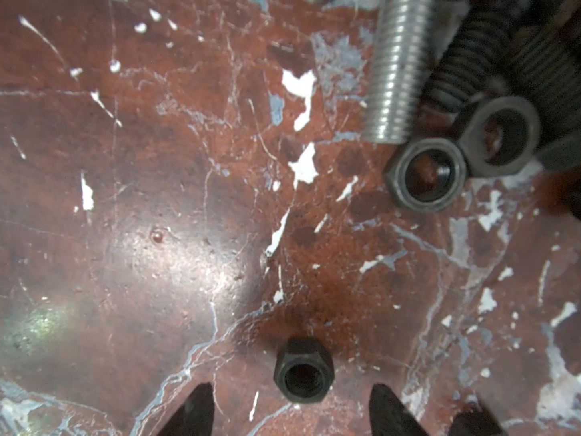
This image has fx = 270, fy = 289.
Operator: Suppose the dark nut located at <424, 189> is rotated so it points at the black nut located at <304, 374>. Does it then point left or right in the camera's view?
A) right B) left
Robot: B)
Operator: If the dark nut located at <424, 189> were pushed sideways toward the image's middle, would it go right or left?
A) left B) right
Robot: A)
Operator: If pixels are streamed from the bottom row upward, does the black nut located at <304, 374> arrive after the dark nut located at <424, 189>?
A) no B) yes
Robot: A)
